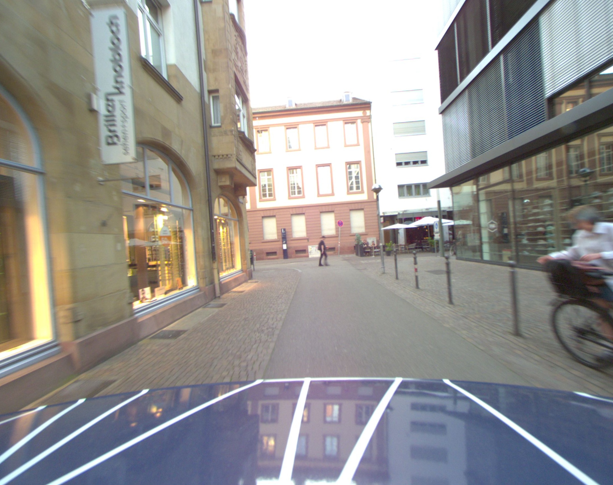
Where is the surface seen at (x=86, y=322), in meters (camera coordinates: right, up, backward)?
(-2.87, -1.04, -3.55)

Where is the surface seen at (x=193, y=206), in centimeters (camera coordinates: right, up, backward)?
(-298, 96, -714)

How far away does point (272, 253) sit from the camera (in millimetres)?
25306

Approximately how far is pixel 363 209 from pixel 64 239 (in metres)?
23.1

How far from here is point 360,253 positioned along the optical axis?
21.3 meters

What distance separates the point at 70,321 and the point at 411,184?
2540 cm

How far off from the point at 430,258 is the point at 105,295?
16.1 metres

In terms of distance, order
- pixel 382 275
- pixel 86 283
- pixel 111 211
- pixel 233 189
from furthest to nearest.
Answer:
pixel 382 275, pixel 233 189, pixel 111 211, pixel 86 283

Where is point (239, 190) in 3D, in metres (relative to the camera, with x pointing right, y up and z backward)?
(-2.52, 1.99, -10.34)

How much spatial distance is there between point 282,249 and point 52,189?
71.7 feet

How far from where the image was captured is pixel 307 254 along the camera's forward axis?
982 inches

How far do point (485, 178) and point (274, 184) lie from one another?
1745 cm

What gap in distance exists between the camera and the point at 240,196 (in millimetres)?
10344

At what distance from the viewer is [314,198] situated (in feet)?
81.2

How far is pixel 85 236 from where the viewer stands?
363 cm

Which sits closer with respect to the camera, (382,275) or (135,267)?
(135,267)

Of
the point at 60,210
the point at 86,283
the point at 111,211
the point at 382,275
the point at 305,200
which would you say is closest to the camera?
the point at 60,210

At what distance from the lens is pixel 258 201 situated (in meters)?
25.2

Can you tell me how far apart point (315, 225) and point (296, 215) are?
78.7 inches

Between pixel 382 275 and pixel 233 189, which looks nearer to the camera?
pixel 233 189

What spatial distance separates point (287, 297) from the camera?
8196mm

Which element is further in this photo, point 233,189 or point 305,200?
point 305,200

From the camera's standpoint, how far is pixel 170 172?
6.30m
